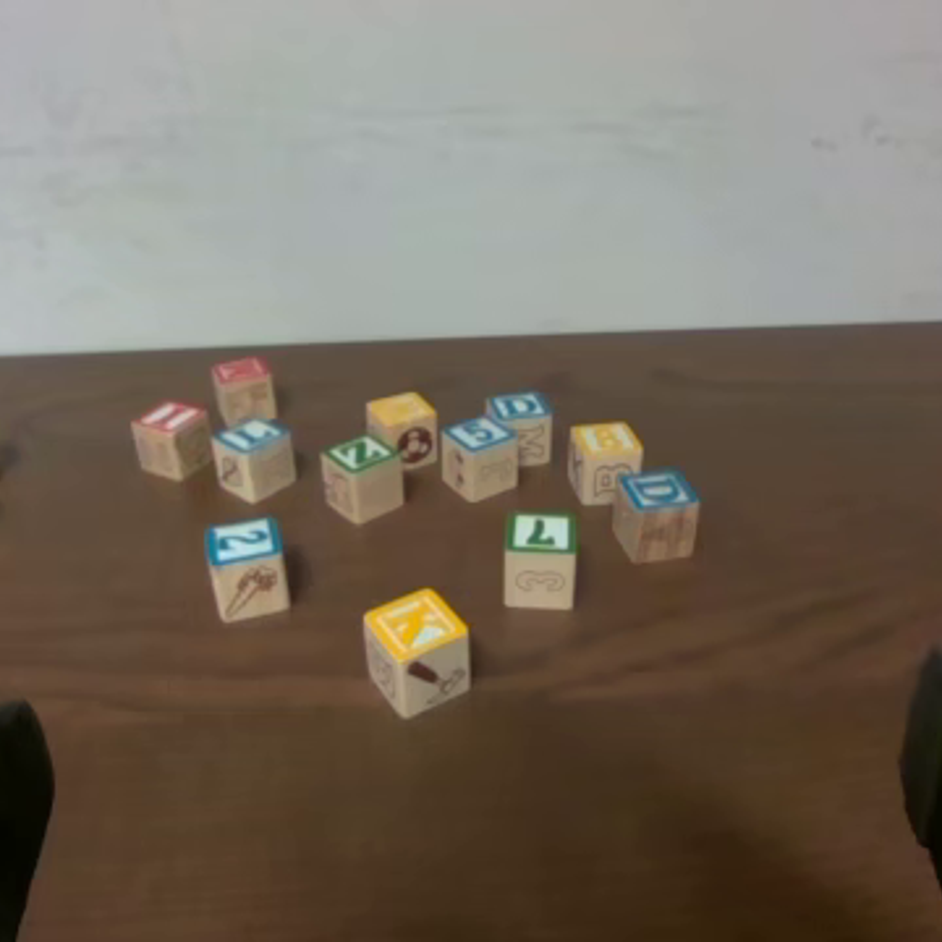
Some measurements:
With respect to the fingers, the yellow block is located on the left.
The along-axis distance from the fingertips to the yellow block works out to 175mm.
